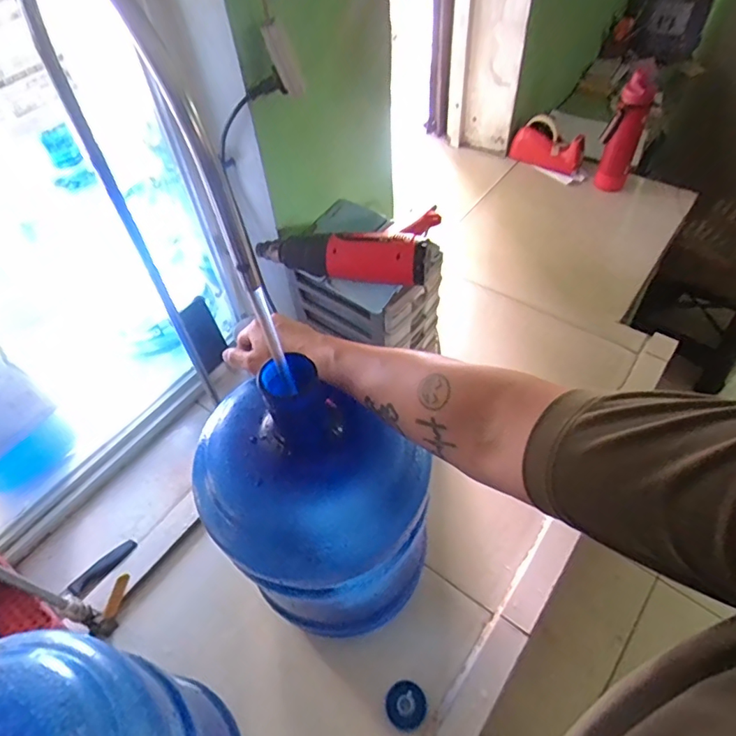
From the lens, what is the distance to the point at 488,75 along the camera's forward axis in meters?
1.321

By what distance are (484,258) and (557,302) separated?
25.1cm

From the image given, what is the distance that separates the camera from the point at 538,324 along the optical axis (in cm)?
115.7

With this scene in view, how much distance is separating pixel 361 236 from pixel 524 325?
0.554 m

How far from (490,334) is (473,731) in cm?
78.2

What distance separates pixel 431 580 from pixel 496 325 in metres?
0.615

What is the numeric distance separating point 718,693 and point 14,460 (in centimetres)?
92.6

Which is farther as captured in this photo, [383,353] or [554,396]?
[383,353]

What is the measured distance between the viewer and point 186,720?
51.5 cm

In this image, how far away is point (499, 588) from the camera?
81.7cm

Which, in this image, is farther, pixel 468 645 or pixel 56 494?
pixel 56 494

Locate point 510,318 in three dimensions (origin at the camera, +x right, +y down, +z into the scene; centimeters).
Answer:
(32.2, -11.3, 117.5)

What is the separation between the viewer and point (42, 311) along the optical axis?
94.4 cm

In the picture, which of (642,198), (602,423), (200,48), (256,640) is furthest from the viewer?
(642,198)

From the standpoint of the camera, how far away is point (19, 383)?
0.753m

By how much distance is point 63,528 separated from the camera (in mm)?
882

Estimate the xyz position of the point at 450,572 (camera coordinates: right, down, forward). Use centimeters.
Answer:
(13.4, 33.3, 84.9)

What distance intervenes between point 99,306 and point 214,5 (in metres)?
0.594

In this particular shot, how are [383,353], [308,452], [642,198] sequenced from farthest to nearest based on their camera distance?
[642,198] > [308,452] > [383,353]

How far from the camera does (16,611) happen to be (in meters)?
0.805

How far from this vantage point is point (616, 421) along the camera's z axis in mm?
295

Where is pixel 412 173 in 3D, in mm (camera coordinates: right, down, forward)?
(138, -603, 1615)

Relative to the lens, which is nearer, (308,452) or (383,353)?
(383,353)
